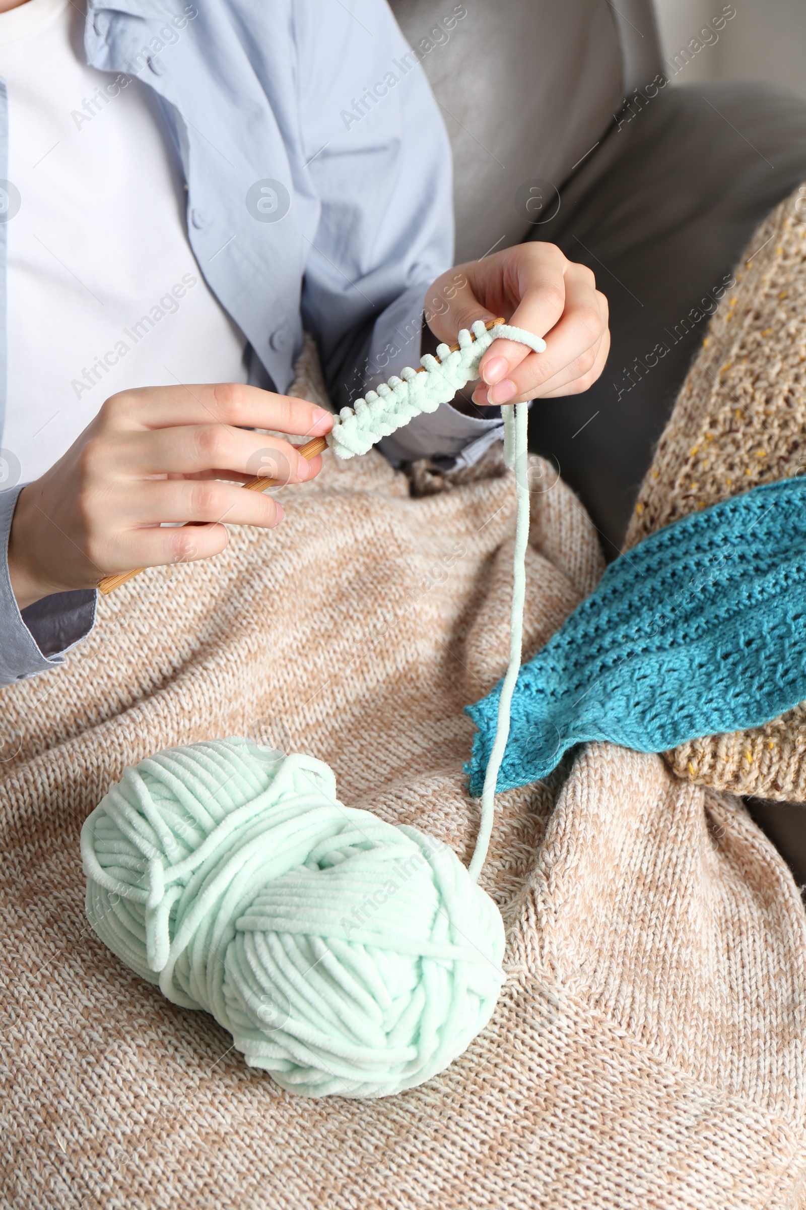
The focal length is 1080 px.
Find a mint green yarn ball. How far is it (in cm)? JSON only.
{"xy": [291, 918], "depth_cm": 43.7}
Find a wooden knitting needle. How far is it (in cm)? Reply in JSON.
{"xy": [250, 485], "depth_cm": 48.4}
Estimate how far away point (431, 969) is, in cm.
43.9
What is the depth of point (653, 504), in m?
0.675
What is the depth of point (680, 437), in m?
0.670
